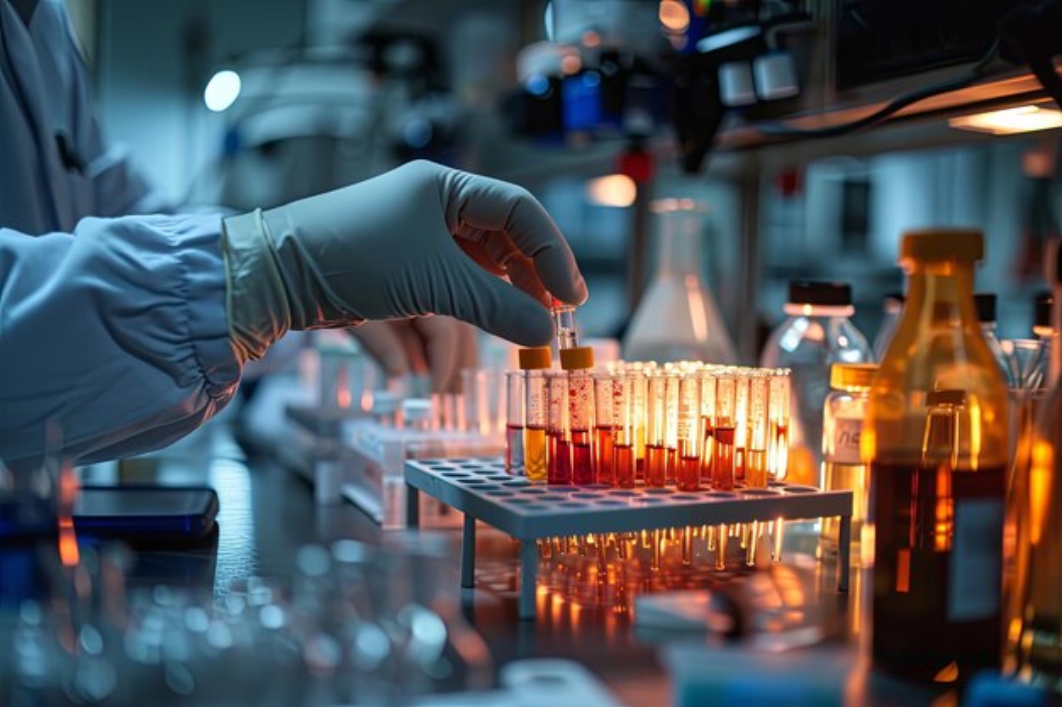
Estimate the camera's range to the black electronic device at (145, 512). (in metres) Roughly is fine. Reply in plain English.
In camera coordinates, the black electronic device at (145, 512) has a depth of 1.04 metres.
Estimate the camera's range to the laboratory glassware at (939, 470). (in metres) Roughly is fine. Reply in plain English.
In camera coordinates, the laboratory glassware at (939, 470) has a depth of 0.81 metres.
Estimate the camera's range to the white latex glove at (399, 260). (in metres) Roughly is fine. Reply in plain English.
In camera coordinates, the white latex glove at (399, 260) has a depth of 0.98 metres.
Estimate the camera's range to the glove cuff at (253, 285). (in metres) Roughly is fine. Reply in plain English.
In camera coordinates, the glove cuff at (253, 285) has a depth of 0.97 metres.
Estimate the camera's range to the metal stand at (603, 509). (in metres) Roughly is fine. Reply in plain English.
In camera coordinates, the metal stand at (603, 509) has a depth of 0.86 metres.
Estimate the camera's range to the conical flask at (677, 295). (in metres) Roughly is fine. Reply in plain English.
In camera coordinates, the conical flask at (677, 295) has a depth of 1.36 metres.
